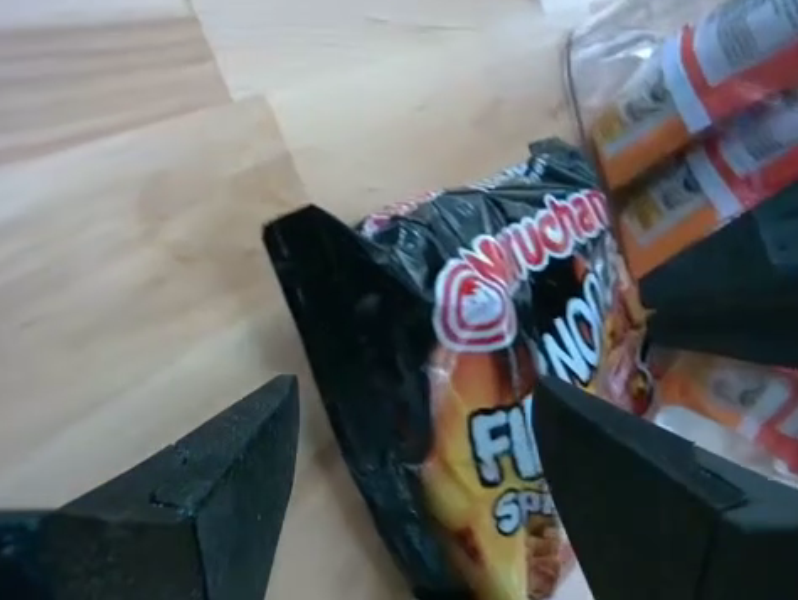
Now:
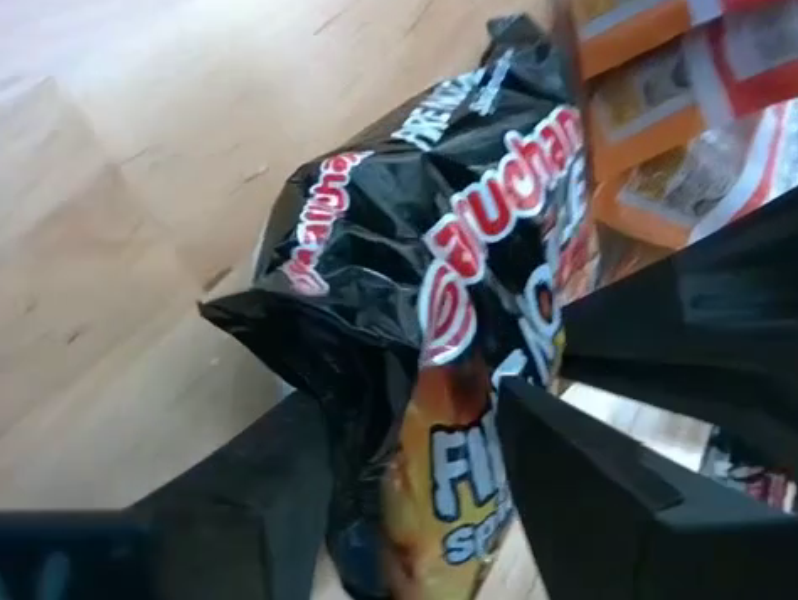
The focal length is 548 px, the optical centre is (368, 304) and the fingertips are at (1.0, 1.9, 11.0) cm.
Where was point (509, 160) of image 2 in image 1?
[545, 214]
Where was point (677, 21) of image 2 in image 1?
[677, 133]
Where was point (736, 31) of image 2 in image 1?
[727, 138]
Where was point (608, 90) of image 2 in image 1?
[633, 205]
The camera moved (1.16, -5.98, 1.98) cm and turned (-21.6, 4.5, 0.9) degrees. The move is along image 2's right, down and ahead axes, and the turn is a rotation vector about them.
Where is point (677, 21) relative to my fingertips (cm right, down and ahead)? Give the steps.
In image 1: (677, 133)
Lens distortion: small
Without the rotation = (677, 133) rotated by (21.6, -4.5, -0.9) degrees = (678, -129)
Parallax in y = -129 - 21 = -150 px
Pixels from centre = -129 - 304 = -433 px
Depth = (focal length * move down - pixels from centre * move ahead) / parallax = (548 * (-5.98) - (-433) * 1.98) / (-150) = (-3277.04 - (-857.34)) / (-150) = -2419.7 / (-150) = 16.1 cm
Right of the camera = (x - centre x) * depth / focal length = (677 - 368) * 16.1 / 548 = 9.1 cm
Down from the camera = (y - centre y) * depth / focal length = (21 - 304) * 16.1 / 548 = -8.3 cm
From the fingertips = (right, down, depth) - fingertips = (9.1, -8.3, 16.1) - (1.0, 1.9, 11.0) = (8.1, -10.2, 5.1) cm
Is that point where the fingertips would close? no
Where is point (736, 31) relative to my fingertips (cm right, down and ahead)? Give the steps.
In image 1: (727, 138)
Lens distortion: small
Without the rotation = (727, 138) rotated by (21.6, -4.5, -0.9) degrees = (732, -120)
Parallax in y = -120 - 31 = -151 px
Pixels from centre = -120 - 304 = -424 px
Depth = (focal length * move down - pixels from centre * move ahead) / parallax = (548 * (-5.98) - (-424) * 1.98) / (-151) = (-3277.04 - (-839.52)) / (-151) = -2437.52 / (-151) = 16.1 cm
Right of the camera ≈ 11.0 cm
Down from the camera ≈ -8.1 cm
From the fingertips = (right, down, depth) - fingertips = (11.0, -8.1, 16.1) - (1.0, 1.9, 11.0) = (10.0, -10.0, 5.1) cm
Is that point where the fingertips would close? no
